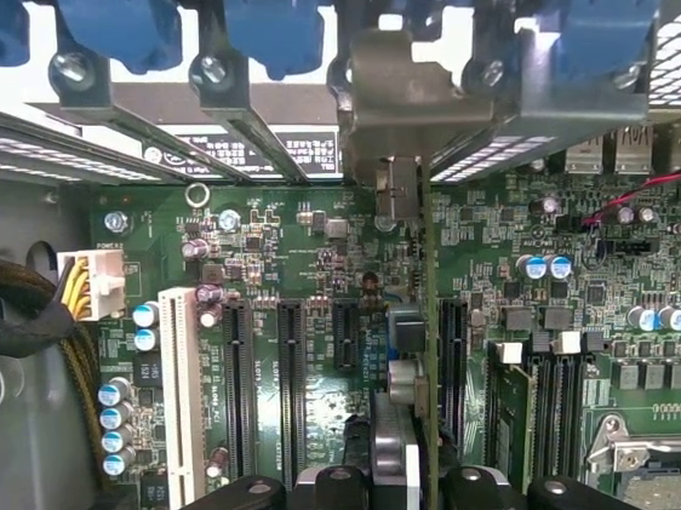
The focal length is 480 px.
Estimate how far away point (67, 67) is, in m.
0.068
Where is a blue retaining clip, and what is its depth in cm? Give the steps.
Location: (273, 28)
Opposite edges: (228, 35), (322, 35)
Apparent span = 322 - 228 = 94 px
True span ≈ 1.2 cm
Depth = focal length * true span / apparent span = 480 * 1.2 / 94 = 6.1 cm
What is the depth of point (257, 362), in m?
0.184
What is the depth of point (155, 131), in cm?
9.1
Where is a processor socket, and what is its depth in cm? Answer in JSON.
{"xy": [673, 474], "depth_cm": 19.4}
